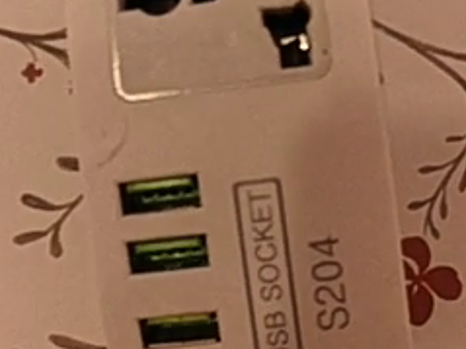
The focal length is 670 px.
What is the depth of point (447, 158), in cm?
13.3
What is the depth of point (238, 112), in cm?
10.2
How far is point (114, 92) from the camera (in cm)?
10.1
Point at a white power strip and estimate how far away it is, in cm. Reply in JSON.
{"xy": [223, 61], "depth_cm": 10.2}
